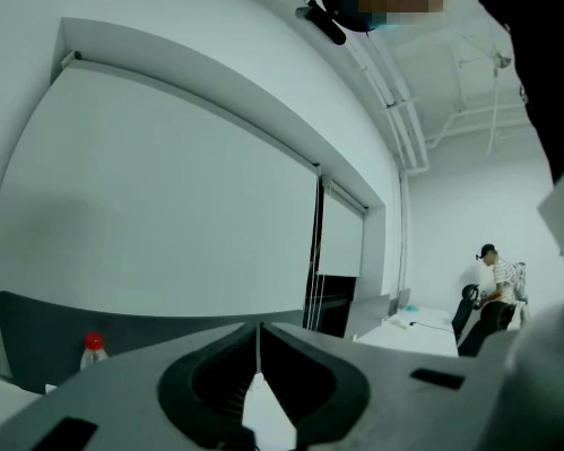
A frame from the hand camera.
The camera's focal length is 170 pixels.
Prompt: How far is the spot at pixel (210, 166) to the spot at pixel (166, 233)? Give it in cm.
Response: Approx. 27.0 centimeters

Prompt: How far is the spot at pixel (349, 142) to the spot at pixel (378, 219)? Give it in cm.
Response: Approx. 74.6 centimeters

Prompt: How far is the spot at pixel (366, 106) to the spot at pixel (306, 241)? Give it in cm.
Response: Approx. 163.1 centimeters

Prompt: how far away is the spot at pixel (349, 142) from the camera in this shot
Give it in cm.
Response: Approx. 100.5 centimeters

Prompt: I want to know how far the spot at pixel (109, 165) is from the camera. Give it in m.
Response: Approx. 0.318 meters

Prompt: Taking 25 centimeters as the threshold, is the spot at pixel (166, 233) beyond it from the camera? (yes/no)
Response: Yes

